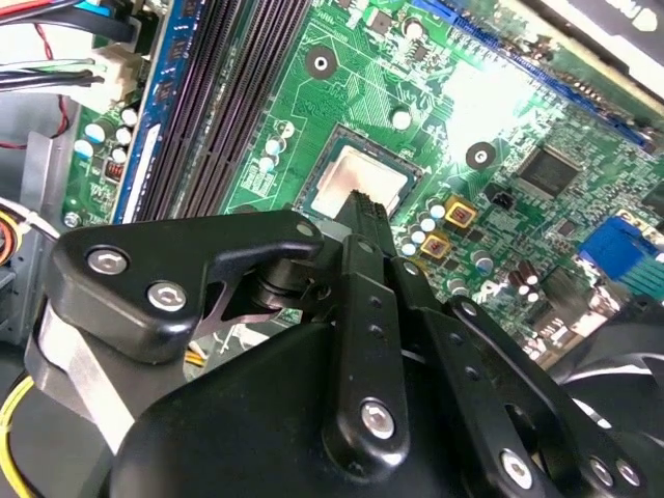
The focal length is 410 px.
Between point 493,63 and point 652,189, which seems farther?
point 652,189

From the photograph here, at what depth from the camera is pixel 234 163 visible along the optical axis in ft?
0.566

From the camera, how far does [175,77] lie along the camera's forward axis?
0.148 metres

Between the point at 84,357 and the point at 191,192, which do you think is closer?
the point at 84,357

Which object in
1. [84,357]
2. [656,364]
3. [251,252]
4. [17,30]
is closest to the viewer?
[84,357]

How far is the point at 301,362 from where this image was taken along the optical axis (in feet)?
0.248

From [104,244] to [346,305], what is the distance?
1.91 inches

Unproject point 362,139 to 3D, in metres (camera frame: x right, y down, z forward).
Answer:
(0.013, -0.044, 0.169)

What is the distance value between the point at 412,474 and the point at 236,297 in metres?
0.063

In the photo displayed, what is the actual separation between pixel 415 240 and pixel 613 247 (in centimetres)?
8.4

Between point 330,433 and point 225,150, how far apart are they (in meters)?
0.135

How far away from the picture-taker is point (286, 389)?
69 mm

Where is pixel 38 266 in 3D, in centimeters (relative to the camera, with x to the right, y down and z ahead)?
(-16.3, 1.1, 22.7)

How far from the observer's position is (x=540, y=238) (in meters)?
0.190

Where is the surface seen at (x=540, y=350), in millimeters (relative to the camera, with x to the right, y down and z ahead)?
(111, 55, 217)

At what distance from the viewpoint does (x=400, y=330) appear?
0.108 meters

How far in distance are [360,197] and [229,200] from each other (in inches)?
2.51

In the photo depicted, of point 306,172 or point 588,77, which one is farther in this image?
point 306,172

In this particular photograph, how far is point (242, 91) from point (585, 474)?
15.6 cm

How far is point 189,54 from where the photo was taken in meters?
0.150

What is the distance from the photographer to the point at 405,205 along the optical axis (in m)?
0.184

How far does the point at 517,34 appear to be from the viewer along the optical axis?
0.340ft

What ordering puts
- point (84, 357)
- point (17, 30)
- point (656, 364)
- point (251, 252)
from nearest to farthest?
point (84, 357)
point (251, 252)
point (656, 364)
point (17, 30)
